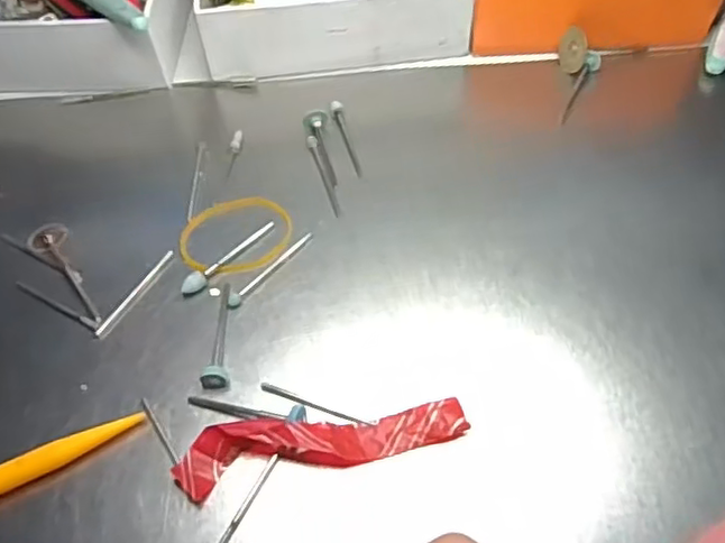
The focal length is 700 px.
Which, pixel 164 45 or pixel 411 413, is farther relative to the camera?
pixel 164 45

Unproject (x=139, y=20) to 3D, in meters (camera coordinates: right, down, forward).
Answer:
(-0.095, -0.107, 0.295)

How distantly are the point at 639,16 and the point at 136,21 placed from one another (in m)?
0.23

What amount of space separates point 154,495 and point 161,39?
0.701ft

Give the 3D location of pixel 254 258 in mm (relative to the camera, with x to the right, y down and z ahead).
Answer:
(-44, -5, 283)

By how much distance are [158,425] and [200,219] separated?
9.1 cm

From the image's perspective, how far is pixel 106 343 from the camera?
0.27 m

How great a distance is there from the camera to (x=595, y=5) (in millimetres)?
331

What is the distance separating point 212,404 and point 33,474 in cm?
6.3

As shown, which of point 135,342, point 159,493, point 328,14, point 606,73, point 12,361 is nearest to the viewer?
point 159,493

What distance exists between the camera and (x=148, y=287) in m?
0.28

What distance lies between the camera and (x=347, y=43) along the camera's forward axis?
1.109ft

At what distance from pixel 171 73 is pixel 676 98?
0.26 metres

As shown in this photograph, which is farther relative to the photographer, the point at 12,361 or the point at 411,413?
the point at 12,361

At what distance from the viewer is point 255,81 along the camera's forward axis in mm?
343

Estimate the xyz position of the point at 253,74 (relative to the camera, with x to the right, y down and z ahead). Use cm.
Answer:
(-5.4, -9.7, 34.0)

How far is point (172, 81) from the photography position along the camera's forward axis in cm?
35.1

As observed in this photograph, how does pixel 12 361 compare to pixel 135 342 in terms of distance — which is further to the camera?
pixel 12 361

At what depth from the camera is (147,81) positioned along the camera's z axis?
0.34m

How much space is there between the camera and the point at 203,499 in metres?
0.23

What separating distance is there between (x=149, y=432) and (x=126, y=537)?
1.36 inches

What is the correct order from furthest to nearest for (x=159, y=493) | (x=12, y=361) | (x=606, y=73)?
(x=12, y=361), (x=606, y=73), (x=159, y=493)

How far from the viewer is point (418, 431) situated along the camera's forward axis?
0.24 m
